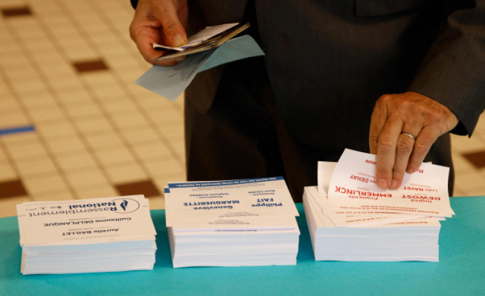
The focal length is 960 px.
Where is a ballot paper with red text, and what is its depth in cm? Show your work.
Location: (385, 201)
Edge pixels: (328, 186), (448, 195)
Size in pixels = sqrt((448 - 328)**2 + (195 - 186)**2) = 120 px
Real size ~ 13.6 cm
Depth = focal length * real size / size in pixels = 960 * 13.6 / 120 = 108.8 cm
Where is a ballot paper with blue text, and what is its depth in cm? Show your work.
Location: (86, 235)
Edge pixels: (20, 238), (156, 233)
Size in pixels = sqrt((156 - 20)**2 + (238 - 233)**2) = 136 px
Real size ~ 14.5 cm
Depth = focal length * real size / size in pixels = 960 * 14.5 / 136 = 102.4 cm
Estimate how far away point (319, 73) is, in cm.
127.8
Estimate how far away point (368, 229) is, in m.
1.032
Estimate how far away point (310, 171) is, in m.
1.383
